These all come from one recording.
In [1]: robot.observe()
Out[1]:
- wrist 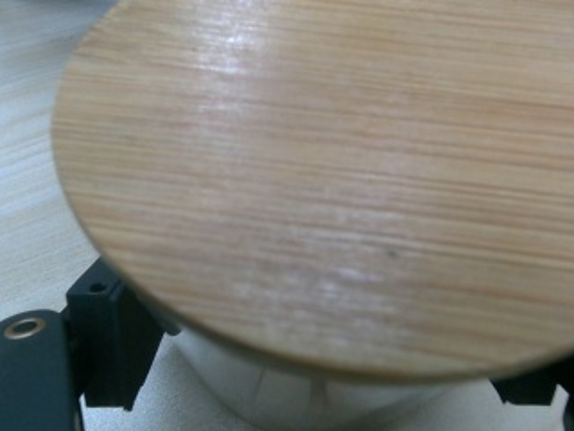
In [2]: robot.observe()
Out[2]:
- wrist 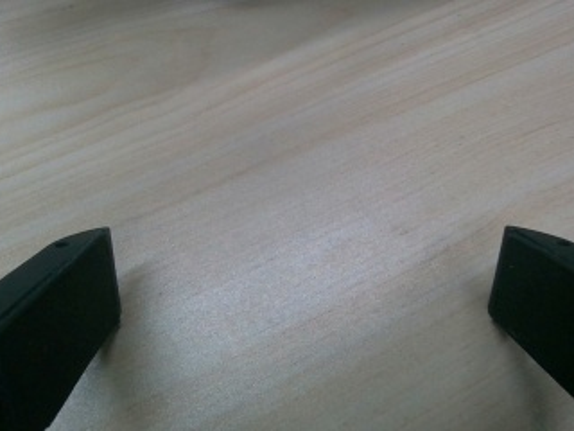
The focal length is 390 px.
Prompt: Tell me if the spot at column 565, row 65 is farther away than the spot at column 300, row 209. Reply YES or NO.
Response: YES.

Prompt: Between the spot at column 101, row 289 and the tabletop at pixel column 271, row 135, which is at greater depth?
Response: tabletop at pixel column 271, row 135

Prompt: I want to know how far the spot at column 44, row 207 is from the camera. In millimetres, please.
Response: 105

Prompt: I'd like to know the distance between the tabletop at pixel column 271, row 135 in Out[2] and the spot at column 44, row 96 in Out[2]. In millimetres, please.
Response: 76

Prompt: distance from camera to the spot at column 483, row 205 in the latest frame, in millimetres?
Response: 116

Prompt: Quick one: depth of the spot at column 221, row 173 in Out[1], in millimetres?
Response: 60

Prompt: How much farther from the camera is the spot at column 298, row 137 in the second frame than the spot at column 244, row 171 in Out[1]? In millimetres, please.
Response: 62

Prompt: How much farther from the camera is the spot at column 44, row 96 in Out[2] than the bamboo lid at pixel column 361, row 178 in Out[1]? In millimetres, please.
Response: 62

